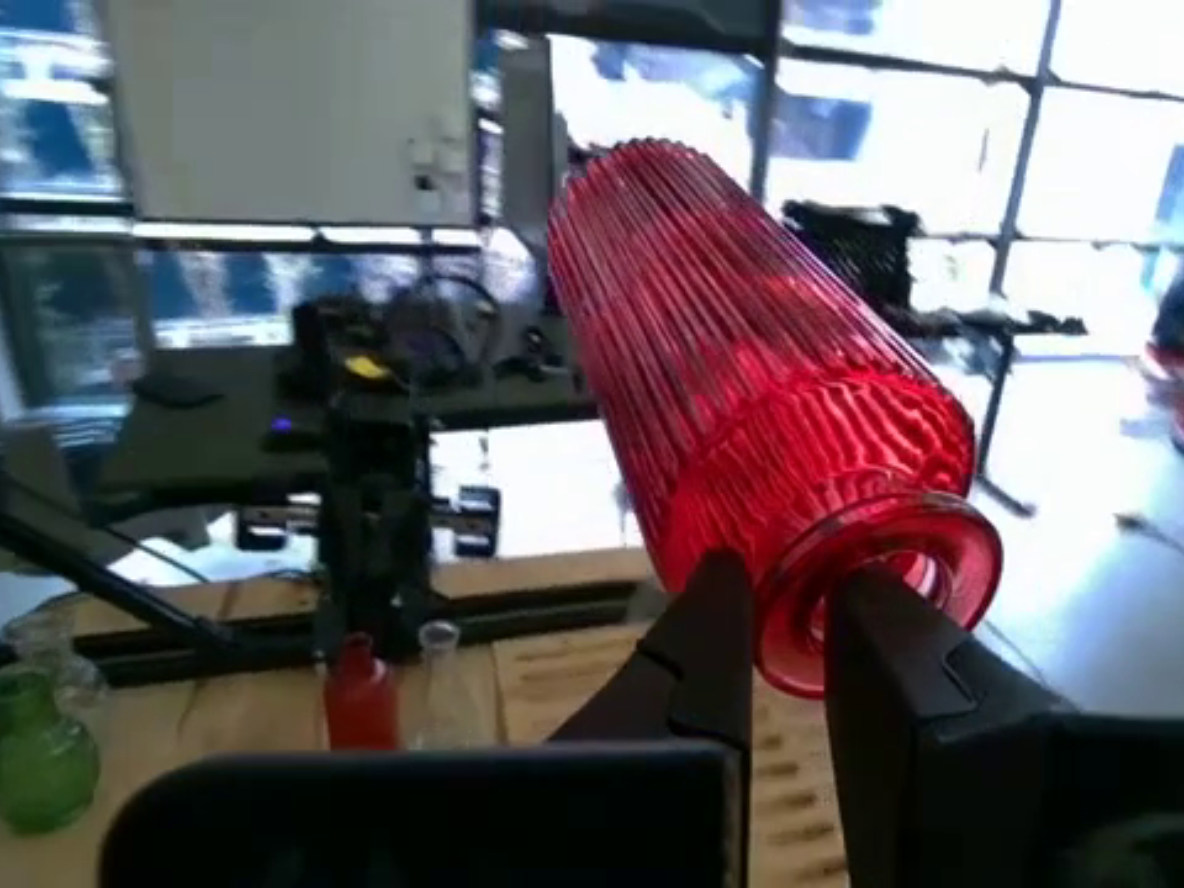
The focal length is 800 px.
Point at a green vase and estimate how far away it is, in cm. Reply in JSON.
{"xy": [40, 753], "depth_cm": 63.1}
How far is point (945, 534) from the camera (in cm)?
9.9
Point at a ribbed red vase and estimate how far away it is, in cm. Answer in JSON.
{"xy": [793, 435], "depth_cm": 10.5}
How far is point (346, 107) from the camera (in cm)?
289.9
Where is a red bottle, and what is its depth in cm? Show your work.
Pixel: (358, 686)
Edges: (324, 691), (395, 691)
Apparent size = 395 − 324 = 71 px
Physical size ≈ 6.1 cm
Distance from the camera = focal length × physical size / apparent size = 800 × 6.1 / 71 = 68.7 cm
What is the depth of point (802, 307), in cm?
12.3
